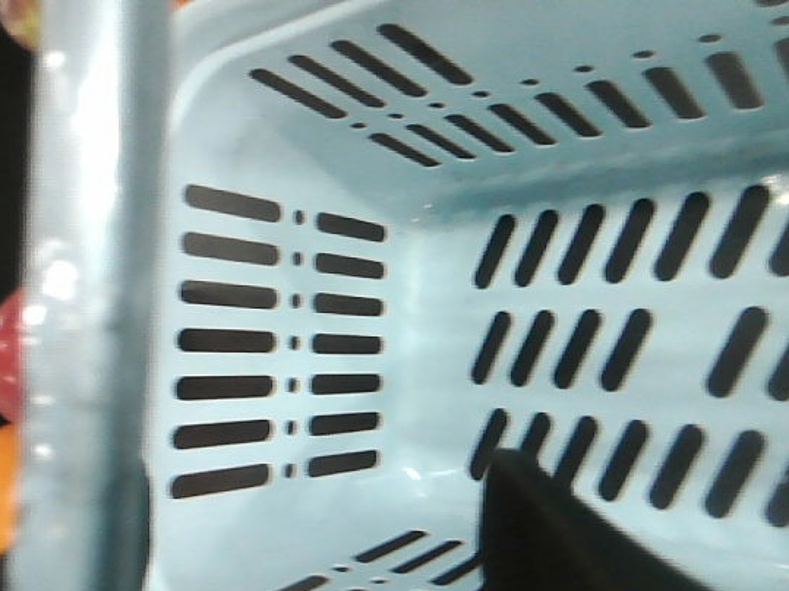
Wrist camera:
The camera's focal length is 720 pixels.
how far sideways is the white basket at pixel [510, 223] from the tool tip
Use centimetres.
right 8.0 centimetres
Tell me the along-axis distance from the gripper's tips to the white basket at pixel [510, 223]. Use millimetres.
approximately 185 millimetres
